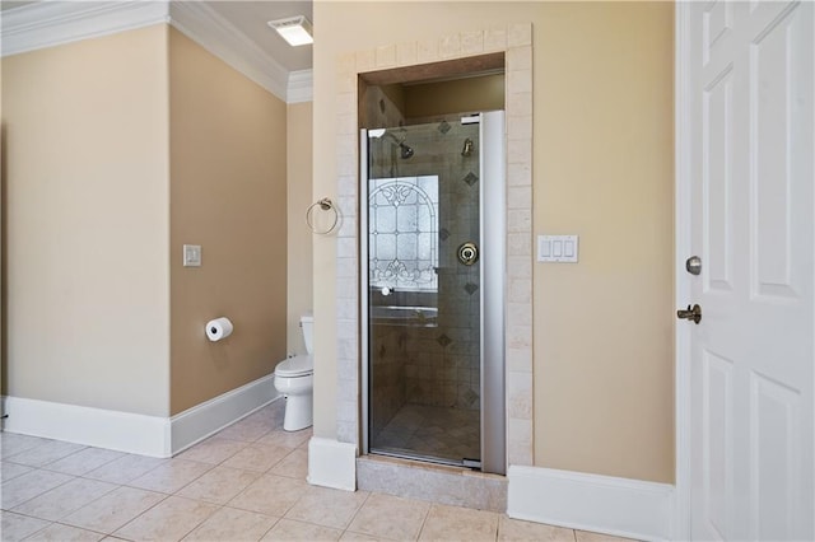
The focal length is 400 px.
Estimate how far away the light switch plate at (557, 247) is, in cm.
164.5
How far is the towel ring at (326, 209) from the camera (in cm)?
194.6
